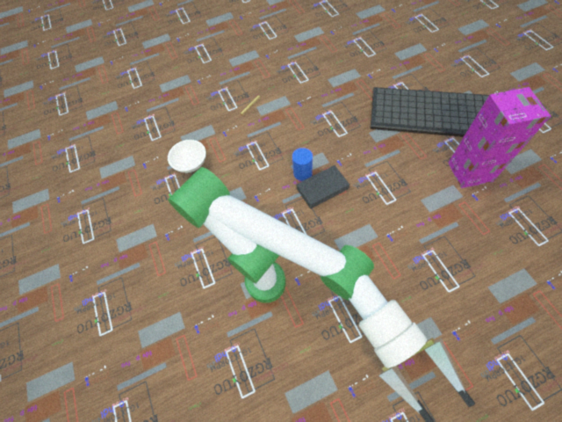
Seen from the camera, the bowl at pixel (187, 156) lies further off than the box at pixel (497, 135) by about 23.0 cm.
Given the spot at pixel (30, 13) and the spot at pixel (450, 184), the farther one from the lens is the spot at pixel (30, 13).
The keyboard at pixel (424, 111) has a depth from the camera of 81.2 cm.
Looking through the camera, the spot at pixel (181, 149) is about 80.7 cm away.
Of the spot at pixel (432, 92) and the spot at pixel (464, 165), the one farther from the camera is the spot at pixel (432, 92).
